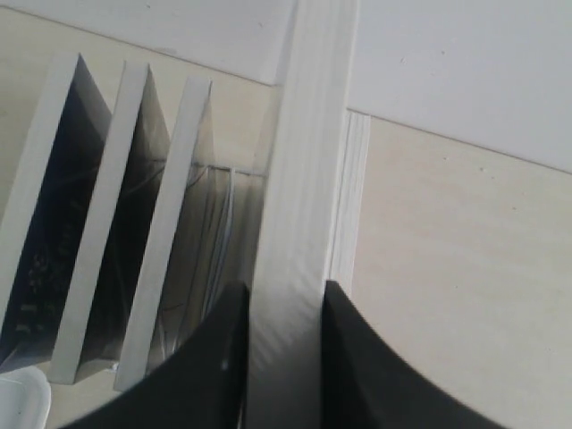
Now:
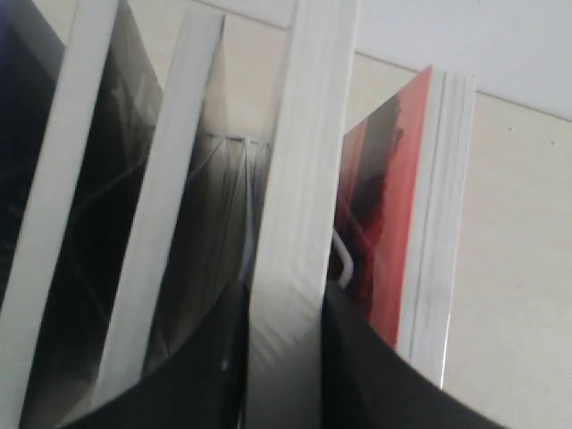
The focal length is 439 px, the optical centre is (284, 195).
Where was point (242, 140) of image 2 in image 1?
[229, 170]
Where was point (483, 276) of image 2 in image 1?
[428, 278]
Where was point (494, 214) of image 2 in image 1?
[435, 227]
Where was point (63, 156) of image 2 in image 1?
[110, 164]
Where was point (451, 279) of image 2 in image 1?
[353, 240]
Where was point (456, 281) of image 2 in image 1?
[405, 282]
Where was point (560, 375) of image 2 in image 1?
[497, 362]
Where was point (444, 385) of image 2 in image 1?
hidden
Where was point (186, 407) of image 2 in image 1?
on the gripper
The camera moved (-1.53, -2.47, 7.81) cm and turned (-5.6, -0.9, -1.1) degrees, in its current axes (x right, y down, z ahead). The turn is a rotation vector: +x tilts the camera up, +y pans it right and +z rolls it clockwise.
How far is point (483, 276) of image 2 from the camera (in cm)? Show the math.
Match in image 1: (428, 278)
Lens distortion: small
Without the rotation = (428, 278) rotated by (5.6, 0.9, 1.1) degrees = (432, 237)
Parallax in x = 432 - 483 = -51 px
Pixels from centre = 432 - 284 = 148 px
Depth = (focal length * move right - pixels from centre * move ahead) / parallax = (439 * (-1.53) - 148 * 7.81) / (-51) = (-671.67 - 1155.88) / (-51) = -1827.55 / (-51) = 35.8 cm
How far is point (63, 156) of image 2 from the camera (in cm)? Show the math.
Match in image 1: (110, 164)
Lens distortion: small
Without the rotation = (110, 164) rotated by (5.6, 0.9, 1.1) degrees = (117, 117)
Parallax in x = 117 - 63 = 54 px
Pixels from centre = 117 - 284 = -167 px
Depth = (focal length * move right - pixels from centre * move ahead) / parallax = (439 * (-1.53) - (-167) * 7.81) / 54 = (-671.67 - (-1304.27)) / 54 = 632.6 / 54 = 11.7 cm
